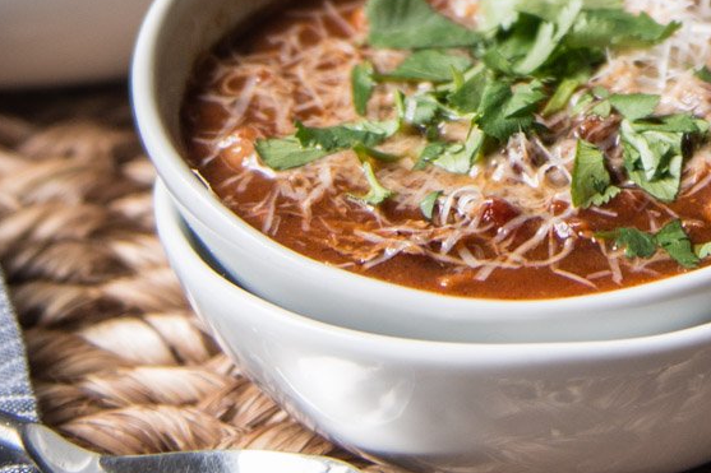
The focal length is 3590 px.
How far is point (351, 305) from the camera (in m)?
0.60
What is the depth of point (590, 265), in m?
0.61
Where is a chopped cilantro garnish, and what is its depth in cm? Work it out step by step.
Position in the image: (502, 88)
Edges: (267, 138), (703, 125)
Size in the image = √((703 - 267)² + (138 - 125)²) = 436 px
Actual size ≈ 7.9 cm
Distance from the camera = focal length · actual size / size in the image = 3590 · 7.9 / 436 = 65.0 cm
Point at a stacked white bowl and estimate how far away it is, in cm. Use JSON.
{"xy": [586, 344], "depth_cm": 58.9}
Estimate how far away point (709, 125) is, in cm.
63.8
